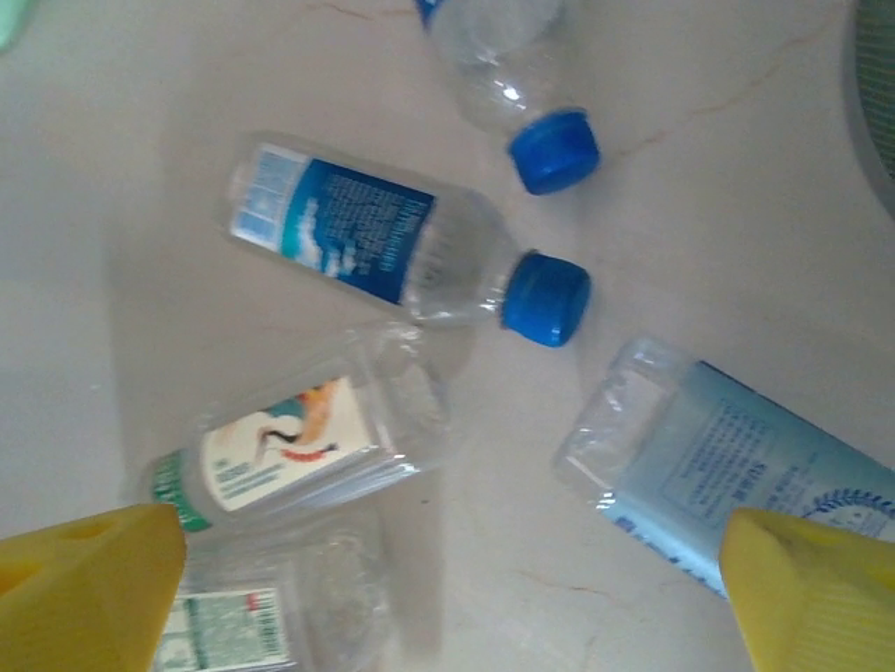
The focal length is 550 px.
Operator: If someone wants to set a spoon beside the flat bird-label bottle at column 301, row 436 on the same side as the gripper, which side, right or left, in the camera's view should they use?
Robot: right
Operator: A person stands across from the camera looking straight at it. To that person, is the pale-label bottle at column 741, row 478 on the right or left side of the flat bird-label bottle at column 301, row 436?
Robot: left
